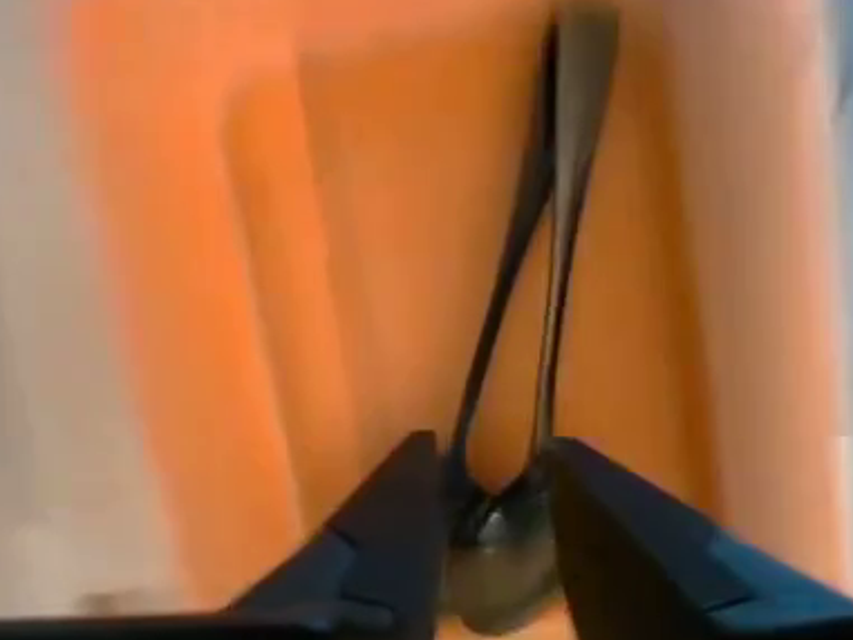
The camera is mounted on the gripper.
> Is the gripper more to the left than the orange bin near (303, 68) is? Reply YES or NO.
NO
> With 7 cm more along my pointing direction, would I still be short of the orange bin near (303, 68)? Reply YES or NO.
YES
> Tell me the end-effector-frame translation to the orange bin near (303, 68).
left: 4.7 cm, then up: 5.6 cm, then forward: 10.6 cm
